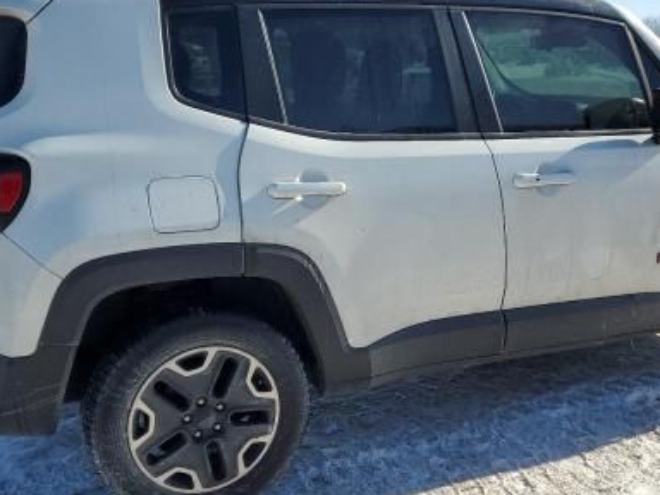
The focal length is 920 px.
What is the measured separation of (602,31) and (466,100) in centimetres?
83

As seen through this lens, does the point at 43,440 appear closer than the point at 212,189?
No

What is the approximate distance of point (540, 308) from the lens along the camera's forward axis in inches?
145

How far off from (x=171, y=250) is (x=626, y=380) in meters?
2.51

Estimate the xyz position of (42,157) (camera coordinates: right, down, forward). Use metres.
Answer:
(-0.89, -0.28, 2.88)

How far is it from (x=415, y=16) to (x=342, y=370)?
1.38m

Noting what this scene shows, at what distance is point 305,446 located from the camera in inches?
150

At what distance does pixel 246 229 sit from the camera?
3.09m

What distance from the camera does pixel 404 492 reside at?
3441 millimetres

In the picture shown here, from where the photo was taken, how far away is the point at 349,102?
3.37 metres

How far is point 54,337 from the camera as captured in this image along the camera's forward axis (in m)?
2.98

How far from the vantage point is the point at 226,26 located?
3.23 m

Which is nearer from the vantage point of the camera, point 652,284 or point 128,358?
point 128,358

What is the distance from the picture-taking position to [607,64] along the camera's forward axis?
3917 mm

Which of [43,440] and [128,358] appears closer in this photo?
[128,358]

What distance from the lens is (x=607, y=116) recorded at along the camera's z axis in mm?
3841

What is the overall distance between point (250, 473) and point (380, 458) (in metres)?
0.63

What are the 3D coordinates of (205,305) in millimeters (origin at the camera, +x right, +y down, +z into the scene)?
(-435, 201, 3233)

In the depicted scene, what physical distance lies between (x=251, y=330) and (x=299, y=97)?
2.78 ft

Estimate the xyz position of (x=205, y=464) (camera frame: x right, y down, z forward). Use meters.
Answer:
(-0.43, 0.76, 3.24)

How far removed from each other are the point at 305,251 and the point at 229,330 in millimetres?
376
